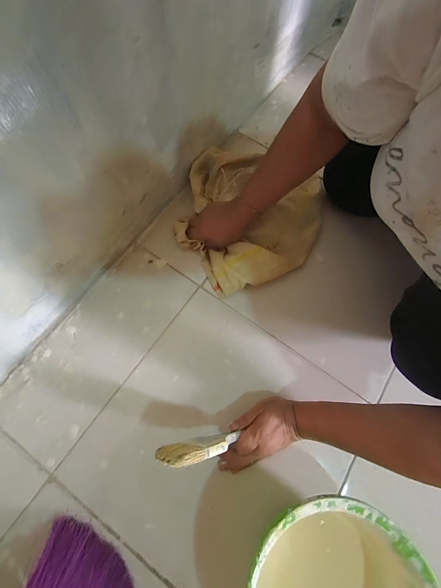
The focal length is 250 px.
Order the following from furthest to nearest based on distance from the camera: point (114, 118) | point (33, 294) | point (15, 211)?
point (33, 294) > point (114, 118) > point (15, 211)

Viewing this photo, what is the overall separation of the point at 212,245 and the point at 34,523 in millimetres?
548

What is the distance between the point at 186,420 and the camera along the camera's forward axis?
43.5cm

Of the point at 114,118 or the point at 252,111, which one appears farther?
the point at 252,111

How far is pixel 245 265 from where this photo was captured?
19.22 inches

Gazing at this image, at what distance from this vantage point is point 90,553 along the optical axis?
0.36 meters

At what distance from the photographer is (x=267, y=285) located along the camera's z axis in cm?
52.1

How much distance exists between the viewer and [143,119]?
1.289 feet

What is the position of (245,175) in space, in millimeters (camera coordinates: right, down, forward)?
(55, -257, 541)

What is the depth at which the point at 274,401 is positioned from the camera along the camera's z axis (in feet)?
1.37

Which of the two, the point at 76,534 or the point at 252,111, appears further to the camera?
the point at 252,111

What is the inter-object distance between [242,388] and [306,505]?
185 mm

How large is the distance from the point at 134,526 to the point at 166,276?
420 millimetres

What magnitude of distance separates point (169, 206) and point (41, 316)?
34.2 centimetres

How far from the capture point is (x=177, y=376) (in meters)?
0.46

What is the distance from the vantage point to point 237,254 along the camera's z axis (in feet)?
1.64

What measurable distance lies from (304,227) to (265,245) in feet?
0.31

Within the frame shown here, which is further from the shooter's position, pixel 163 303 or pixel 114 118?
pixel 163 303

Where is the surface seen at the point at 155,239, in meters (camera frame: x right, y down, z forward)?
(-0.143, -0.121, 0.550)

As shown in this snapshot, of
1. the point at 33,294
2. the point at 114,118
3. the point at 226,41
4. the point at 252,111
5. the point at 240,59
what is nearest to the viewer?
the point at 114,118

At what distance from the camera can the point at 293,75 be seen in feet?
2.43

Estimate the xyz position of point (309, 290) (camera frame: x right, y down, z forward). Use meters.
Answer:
(0.191, -0.008, 0.532)

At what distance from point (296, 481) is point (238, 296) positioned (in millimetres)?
336
